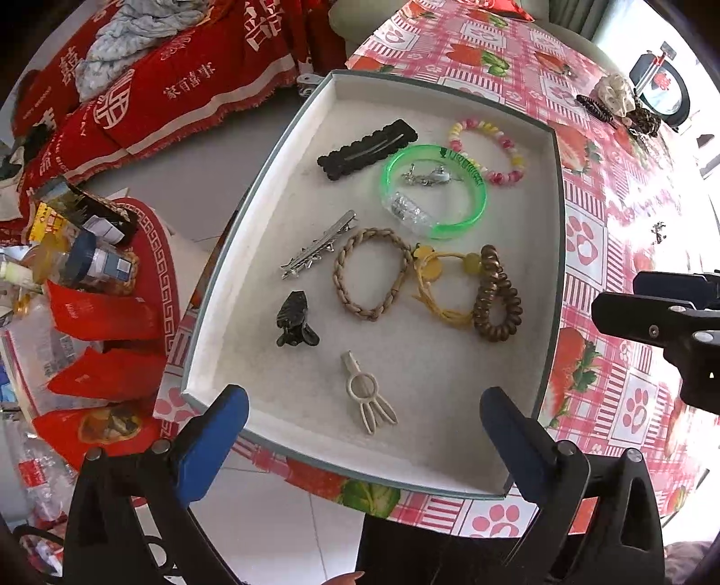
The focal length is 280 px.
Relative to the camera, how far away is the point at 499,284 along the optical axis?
0.17 meters

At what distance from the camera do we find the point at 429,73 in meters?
0.23

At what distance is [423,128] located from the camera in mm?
200

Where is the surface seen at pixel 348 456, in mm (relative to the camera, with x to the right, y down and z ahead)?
(-9, 91, 153)

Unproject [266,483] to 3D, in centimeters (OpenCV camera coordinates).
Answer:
(-29.0, 52.8, 67.9)

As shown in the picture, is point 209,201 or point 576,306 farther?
point 209,201

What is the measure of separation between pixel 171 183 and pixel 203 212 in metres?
0.27

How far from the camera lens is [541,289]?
165mm

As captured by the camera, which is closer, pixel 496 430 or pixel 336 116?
pixel 496 430

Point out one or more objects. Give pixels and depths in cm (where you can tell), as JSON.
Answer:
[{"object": "red draped sofa", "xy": [180, 90]}, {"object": "shallow white tray", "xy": [555, 252], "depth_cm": 15.6}, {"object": "brown coil tie", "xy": [497, 297]}, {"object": "green bangle", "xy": [473, 212]}, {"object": "bead bracelet", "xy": [509, 149]}, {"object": "beige clip", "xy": [367, 396], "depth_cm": 16.7}]

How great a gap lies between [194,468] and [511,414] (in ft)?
0.36

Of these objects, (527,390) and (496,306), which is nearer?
(527,390)

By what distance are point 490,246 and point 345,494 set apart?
0.19 m

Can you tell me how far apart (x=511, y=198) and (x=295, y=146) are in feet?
0.57

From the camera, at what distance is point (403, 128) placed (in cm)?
19.0

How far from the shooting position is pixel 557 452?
0.06 metres

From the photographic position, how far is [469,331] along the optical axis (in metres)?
0.17

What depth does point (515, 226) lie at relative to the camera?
7.15 inches
